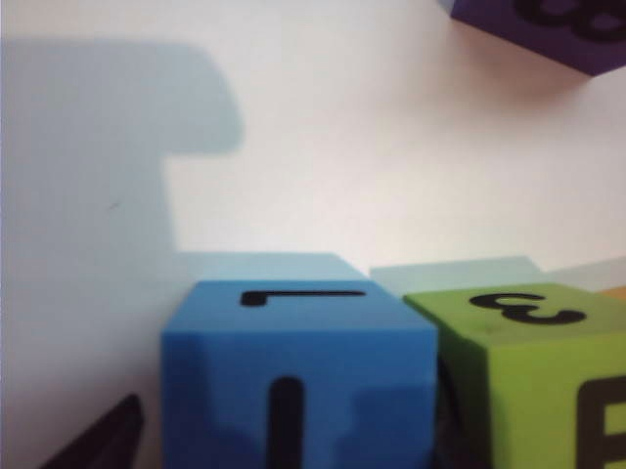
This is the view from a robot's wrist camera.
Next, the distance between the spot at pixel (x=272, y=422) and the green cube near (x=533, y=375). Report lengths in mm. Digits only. 51
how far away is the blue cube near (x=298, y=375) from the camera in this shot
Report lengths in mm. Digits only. 81
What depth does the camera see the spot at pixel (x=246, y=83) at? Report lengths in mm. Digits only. 126
